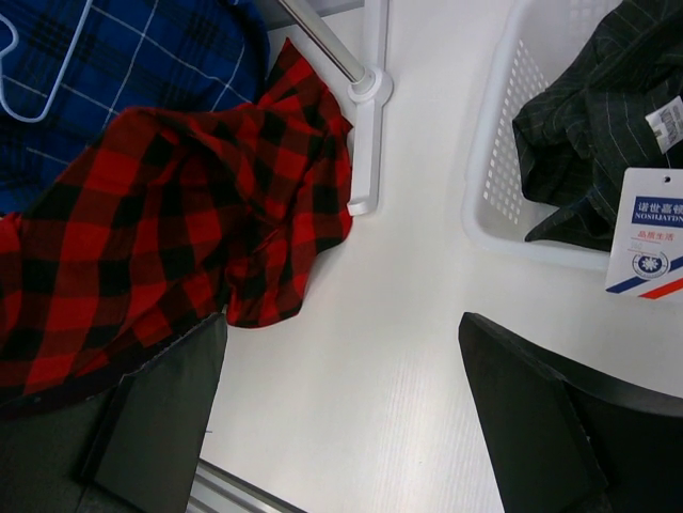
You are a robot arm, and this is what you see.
What forward advance puts the fingertips level with the plaid shirt at (186, 214), in centimeters? Round it. Format: JSON
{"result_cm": 29}

Looking at the gripper, is the white container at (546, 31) off to its left or its right? Format: JSON
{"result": "right"}

How far does the arm still need to advance before the fingertips are even with the white container, in centimeters? Round it. Format: JSON
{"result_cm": 35}

Align with the dark garment at (584, 130): left or right? Format: JSON
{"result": "right"}

